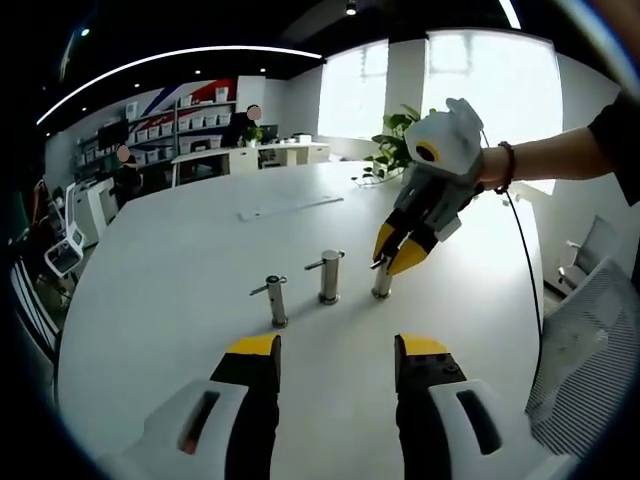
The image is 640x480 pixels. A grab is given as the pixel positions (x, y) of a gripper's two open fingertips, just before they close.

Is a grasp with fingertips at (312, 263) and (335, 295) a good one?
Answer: Yes

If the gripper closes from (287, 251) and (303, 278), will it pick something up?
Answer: No

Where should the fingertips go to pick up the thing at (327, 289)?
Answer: [[304, 271], [350, 288]]

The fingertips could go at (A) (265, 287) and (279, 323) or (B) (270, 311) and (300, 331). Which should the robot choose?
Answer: A

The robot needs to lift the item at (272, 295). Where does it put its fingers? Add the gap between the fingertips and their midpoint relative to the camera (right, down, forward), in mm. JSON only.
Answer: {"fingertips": [[238, 309], [305, 299]], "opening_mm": 69, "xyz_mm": [-60, 61, 197]}

